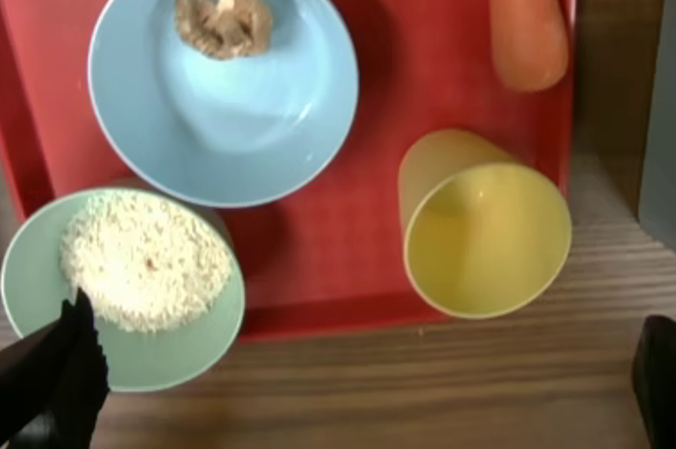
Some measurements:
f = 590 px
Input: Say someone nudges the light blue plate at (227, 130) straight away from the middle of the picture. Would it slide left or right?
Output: left
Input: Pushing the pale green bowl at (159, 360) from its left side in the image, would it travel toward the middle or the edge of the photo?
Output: the middle
